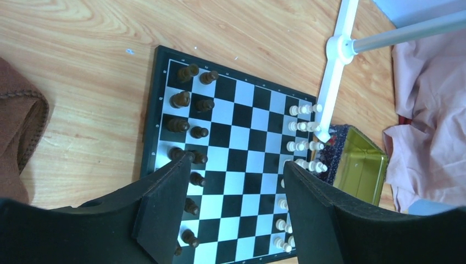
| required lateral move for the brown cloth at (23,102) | left |
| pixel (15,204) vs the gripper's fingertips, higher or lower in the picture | lower |
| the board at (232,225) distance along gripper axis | 32 mm |
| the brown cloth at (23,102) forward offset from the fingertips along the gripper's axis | 59 mm |
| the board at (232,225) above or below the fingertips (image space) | below |
